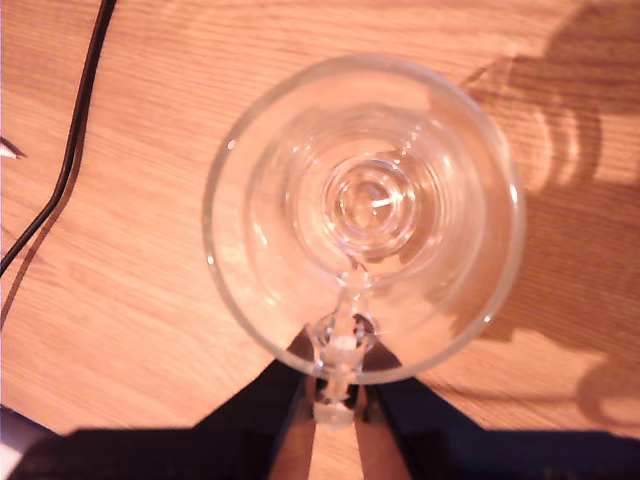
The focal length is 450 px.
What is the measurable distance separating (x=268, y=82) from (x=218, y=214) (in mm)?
66

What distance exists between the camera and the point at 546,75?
0.181m

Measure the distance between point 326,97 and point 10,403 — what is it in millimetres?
254

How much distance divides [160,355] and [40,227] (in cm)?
9.5

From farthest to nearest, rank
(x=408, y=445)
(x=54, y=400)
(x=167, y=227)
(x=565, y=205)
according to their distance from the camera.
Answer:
(x=54, y=400), (x=167, y=227), (x=565, y=205), (x=408, y=445)

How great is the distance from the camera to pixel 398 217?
0.654 ft

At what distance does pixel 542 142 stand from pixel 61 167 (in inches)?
9.08

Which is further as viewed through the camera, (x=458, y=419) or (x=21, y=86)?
(x=21, y=86)

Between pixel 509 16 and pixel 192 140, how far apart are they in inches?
5.81

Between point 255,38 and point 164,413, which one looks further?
point 164,413

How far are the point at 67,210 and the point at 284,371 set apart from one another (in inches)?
7.64

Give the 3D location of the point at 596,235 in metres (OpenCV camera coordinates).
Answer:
(0.109, -0.002, 0.185)

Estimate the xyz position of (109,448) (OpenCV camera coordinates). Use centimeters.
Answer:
(-2.6, 2.5, 5.5)

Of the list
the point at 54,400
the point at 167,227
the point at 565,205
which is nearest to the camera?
the point at 565,205

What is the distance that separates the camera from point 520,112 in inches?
7.29

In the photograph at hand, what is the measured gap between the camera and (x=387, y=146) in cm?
19.5

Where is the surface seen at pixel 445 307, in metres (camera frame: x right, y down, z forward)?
(0.053, 0.030, 0.201)

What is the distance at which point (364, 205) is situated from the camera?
201 millimetres

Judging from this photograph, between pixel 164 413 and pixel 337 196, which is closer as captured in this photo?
pixel 337 196

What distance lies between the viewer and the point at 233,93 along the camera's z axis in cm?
21.1

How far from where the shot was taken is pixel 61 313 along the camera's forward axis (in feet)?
0.821

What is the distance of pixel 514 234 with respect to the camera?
0.627 feet

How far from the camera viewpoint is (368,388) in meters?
0.097
